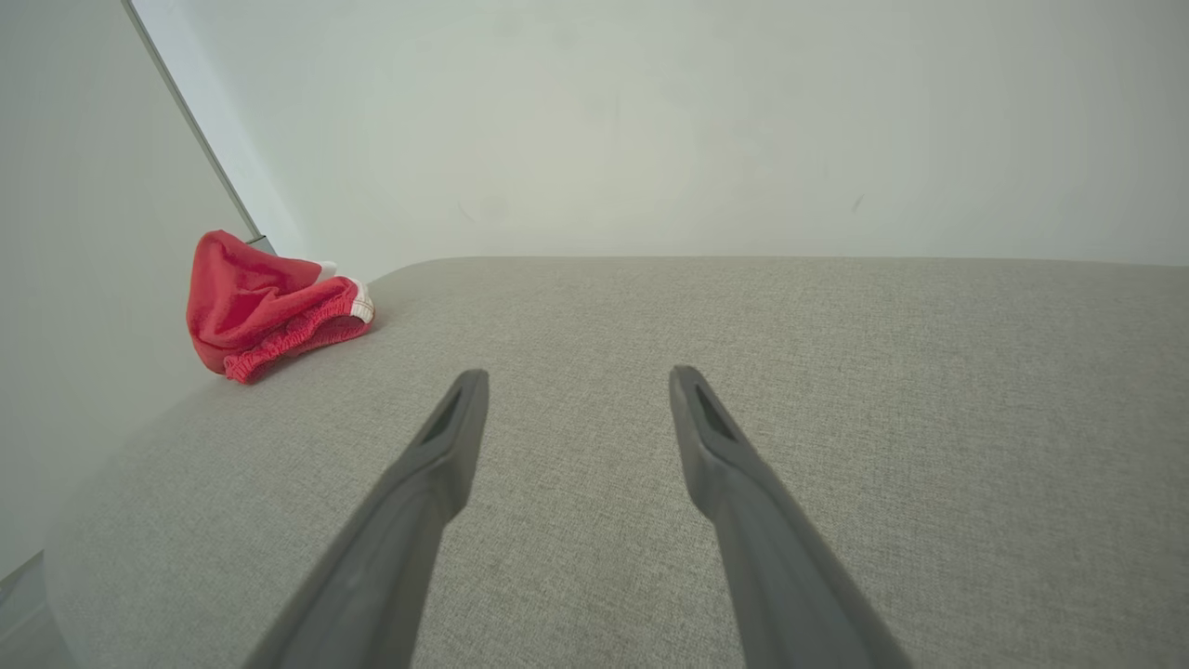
Input: Measure the width of the red garment from the image.
Output: I'd put it at 14.5 centimeters.
Input: distance camera the red garment
Output: It's about 39.8 centimeters away.
